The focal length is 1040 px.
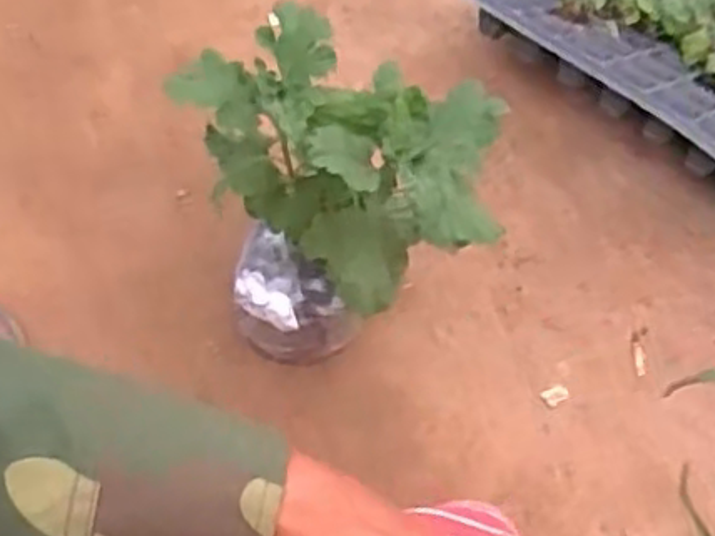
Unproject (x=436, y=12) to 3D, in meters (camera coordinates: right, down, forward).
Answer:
(0.086, -0.280, 1.180)

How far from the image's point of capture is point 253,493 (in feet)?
1.085

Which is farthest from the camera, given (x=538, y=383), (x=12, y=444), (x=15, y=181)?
(x=15, y=181)

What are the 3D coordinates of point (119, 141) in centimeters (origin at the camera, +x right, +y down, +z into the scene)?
(-25.9, -13.6, 113.2)

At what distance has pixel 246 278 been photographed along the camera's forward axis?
2.939 feet

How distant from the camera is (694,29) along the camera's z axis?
1.109 m

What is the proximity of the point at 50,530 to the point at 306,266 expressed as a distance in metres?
0.563

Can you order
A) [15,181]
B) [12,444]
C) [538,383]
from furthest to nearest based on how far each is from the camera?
[15,181]
[538,383]
[12,444]

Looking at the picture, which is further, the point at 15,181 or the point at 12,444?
the point at 15,181

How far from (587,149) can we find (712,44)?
186 mm

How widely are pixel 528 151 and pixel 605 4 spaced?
0.168 m

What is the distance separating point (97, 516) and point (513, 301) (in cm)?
72.2

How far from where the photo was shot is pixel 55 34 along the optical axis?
3.860 ft

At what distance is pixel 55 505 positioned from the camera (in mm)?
328

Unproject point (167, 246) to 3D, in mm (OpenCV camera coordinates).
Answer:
(-198, -21, 1080)

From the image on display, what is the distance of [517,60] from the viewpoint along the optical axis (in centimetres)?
108.4

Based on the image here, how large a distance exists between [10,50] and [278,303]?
20.26 inches

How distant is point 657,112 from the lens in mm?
980

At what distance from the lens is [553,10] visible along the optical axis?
1.095 metres

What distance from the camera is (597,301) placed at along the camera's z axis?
3.301 feet

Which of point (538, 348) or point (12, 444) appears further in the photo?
point (538, 348)

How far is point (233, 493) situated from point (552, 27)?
82.2 cm

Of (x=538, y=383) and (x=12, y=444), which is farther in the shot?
(x=538, y=383)
